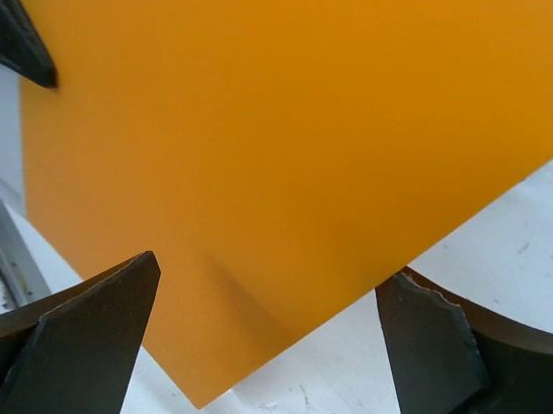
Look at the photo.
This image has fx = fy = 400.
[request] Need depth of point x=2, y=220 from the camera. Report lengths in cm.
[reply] Depth: 50.9 cm.
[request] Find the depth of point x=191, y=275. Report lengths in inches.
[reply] The camera is 8.0 in from point x=191, y=275.
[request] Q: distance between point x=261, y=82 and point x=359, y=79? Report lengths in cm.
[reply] It comes to 3.5 cm.
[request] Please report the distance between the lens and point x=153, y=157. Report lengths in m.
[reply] It's roughly 0.183 m from the lens.
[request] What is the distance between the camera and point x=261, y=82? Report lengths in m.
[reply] Approximately 0.140 m.
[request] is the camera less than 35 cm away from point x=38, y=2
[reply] Yes
